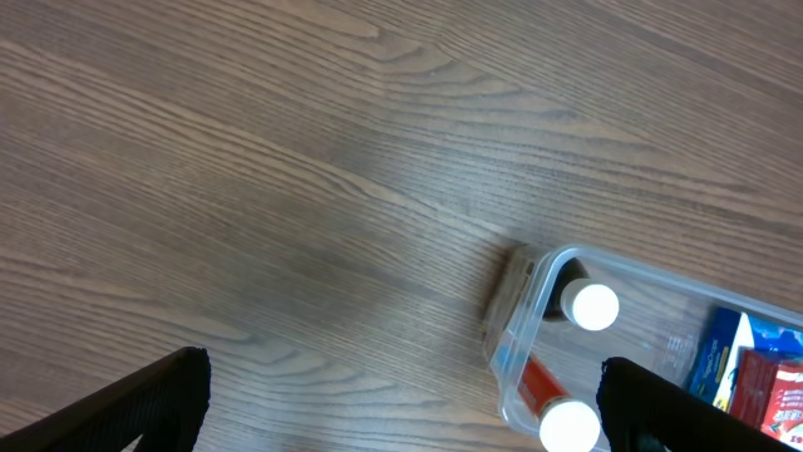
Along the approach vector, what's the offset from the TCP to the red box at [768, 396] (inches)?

6.1 in.

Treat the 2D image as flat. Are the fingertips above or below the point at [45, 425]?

Above.

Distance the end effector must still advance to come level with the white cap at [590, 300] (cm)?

13.4 cm.

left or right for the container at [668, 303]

Right.

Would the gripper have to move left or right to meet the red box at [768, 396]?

Right.

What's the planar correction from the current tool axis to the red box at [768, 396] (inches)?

Right by 11.3 in; down by 7.3 in.

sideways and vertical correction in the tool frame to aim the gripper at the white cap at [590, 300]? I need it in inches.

Right by 4.5 in; down by 3.1 in.

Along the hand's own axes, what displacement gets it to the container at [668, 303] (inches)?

Right by 9.7 in; down by 6.2 in; forward by 9.3 in.

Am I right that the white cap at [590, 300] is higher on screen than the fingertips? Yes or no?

Yes.

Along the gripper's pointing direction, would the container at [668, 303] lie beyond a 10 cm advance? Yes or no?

Yes.

